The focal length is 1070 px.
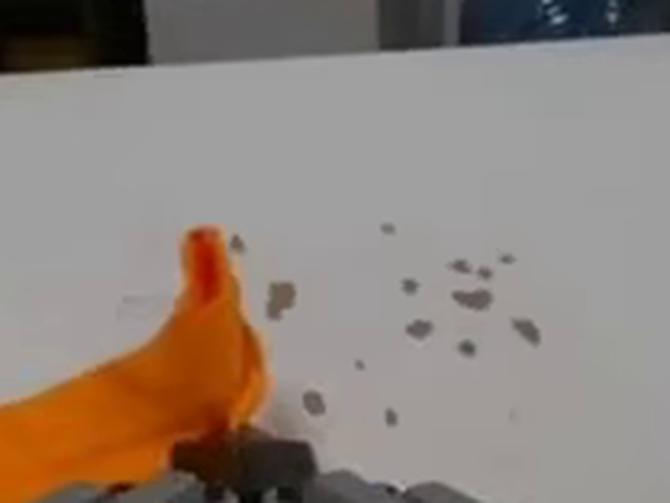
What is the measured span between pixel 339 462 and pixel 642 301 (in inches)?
4.06

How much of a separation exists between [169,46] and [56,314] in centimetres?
109.6

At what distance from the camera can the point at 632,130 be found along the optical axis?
15.10 inches

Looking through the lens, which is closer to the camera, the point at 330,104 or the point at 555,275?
the point at 555,275

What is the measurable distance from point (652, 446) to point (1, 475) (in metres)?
0.162

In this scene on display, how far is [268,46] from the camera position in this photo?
54.31 inches

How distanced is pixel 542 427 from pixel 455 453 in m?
0.024

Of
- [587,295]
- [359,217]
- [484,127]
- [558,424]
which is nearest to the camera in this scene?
[558,424]

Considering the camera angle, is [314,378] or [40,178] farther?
[40,178]

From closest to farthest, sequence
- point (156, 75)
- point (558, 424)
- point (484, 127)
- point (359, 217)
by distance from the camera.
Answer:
point (558, 424), point (359, 217), point (484, 127), point (156, 75)

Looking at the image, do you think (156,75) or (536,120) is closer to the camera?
(536,120)

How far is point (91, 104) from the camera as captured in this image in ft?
1.360

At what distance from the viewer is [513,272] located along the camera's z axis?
1.069ft

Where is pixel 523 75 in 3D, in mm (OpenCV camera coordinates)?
(70, -67, 417)

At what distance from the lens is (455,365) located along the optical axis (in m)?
0.296

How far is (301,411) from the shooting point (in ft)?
0.930

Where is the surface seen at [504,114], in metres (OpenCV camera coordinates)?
(0.060, -0.050, 0.397)

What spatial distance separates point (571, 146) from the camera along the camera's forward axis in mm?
378

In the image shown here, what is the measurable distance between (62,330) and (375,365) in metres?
0.093

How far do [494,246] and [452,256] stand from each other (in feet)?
0.044

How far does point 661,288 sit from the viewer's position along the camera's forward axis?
1.045ft

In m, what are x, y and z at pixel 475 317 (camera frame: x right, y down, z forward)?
(0.038, 0.018, 0.311)

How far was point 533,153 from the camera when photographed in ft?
1.232
